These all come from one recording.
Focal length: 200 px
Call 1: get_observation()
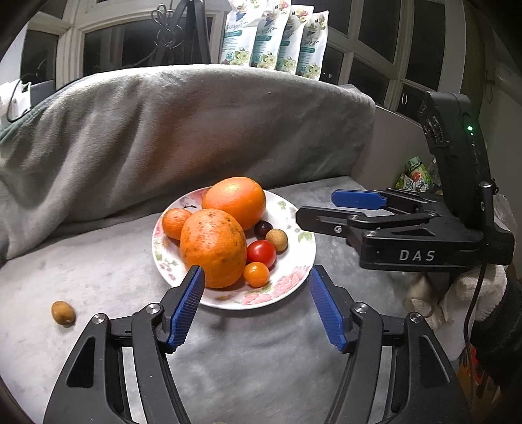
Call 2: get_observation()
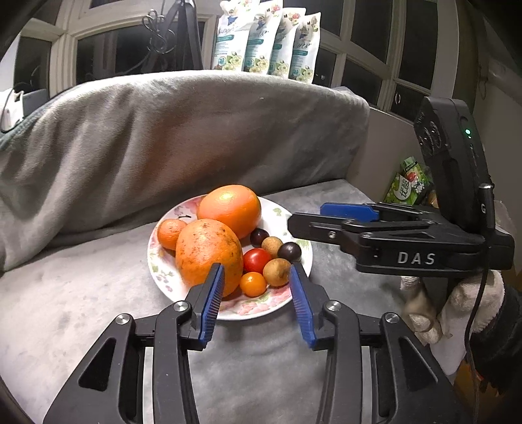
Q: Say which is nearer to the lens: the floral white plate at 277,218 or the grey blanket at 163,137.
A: grey blanket
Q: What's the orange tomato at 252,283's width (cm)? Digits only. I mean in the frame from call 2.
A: 2.4
